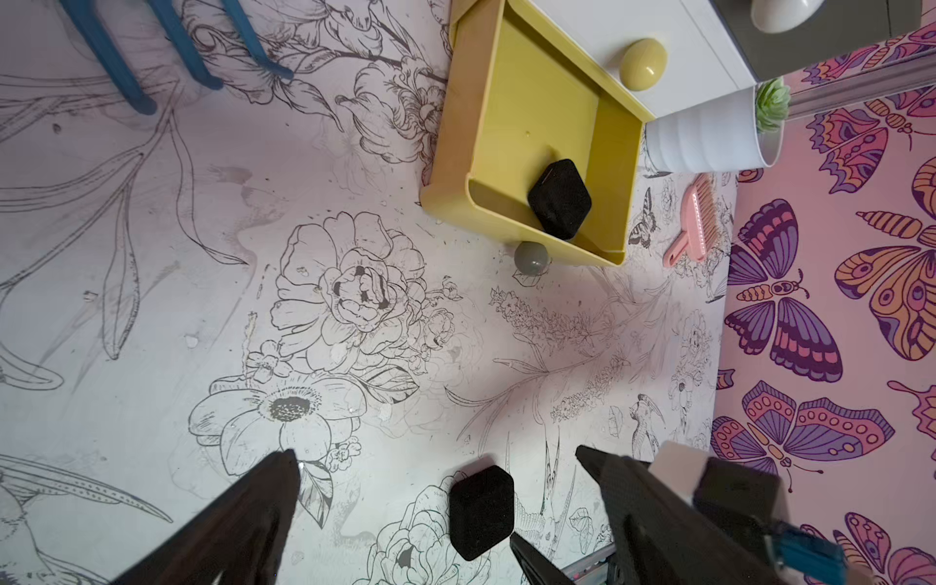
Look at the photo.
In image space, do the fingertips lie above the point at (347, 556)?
Yes.
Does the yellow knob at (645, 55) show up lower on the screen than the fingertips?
No.
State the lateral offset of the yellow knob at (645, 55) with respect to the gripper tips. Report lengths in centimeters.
Right 13 centimeters.
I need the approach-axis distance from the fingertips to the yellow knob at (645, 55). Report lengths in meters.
0.19 meters.
